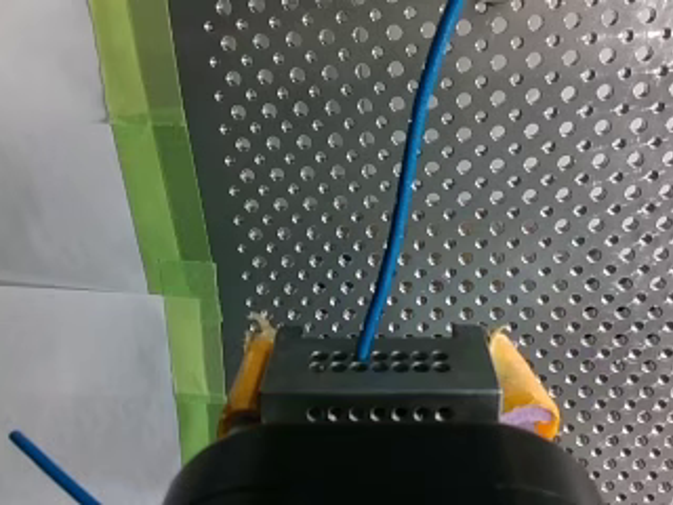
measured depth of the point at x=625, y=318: 407 mm
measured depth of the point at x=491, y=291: 416 mm
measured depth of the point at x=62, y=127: 427 mm
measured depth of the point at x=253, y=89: 397 mm
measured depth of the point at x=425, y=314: 429 mm
